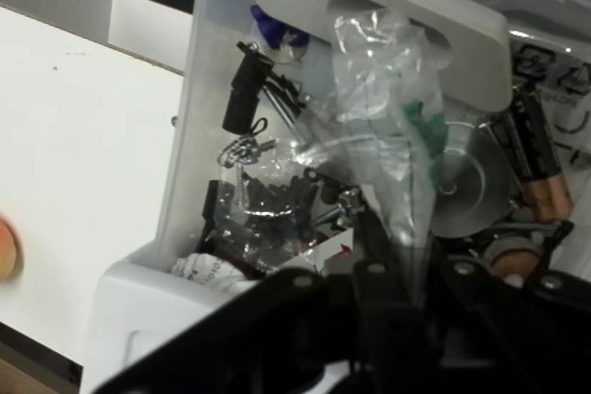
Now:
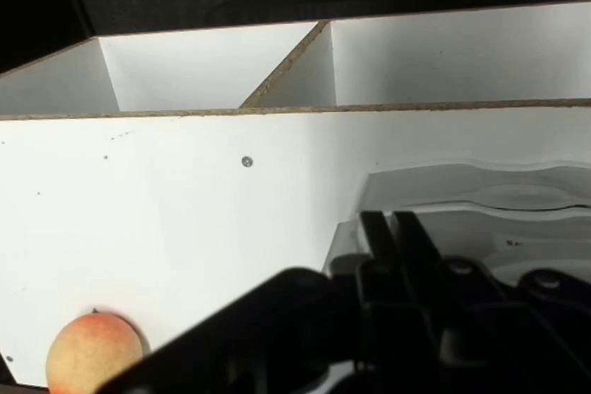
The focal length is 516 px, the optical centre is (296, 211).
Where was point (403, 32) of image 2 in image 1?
hidden
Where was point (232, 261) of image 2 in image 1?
[129, 209]
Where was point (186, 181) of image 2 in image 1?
[117, 118]
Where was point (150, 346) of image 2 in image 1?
[24, 265]
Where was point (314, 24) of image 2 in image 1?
hidden
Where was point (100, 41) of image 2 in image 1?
out of view
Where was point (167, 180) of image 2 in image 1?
[101, 111]
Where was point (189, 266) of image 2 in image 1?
[89, 199]
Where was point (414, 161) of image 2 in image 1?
hidden
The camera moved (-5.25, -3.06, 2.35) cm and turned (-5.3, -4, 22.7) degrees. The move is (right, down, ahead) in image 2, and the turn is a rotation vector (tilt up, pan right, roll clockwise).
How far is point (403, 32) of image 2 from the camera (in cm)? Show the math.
Same point in image 1: hidden, so can't triangulate
Estimated depth ≈ 55.9 cm
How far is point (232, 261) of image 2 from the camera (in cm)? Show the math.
Same point in image 1: (129, 209)
Lens distortion: small
Corrected for the turn = (129, 209) rotated by (5.3, 4, -22.7) degrees = (170, 219)
Disparity in x = 170 − 232 = -62 px
Pixels from centre = 170 − 296 = -126 px
Depth = (focal length × move right − pixels from centre × move ahead) / disparity = (516 × (-5.25) − (-126) × 2.35) / (-62) = (-2709 − (-296.1)) / (-62) = -2412.9 / (-62) = 38.9 cm
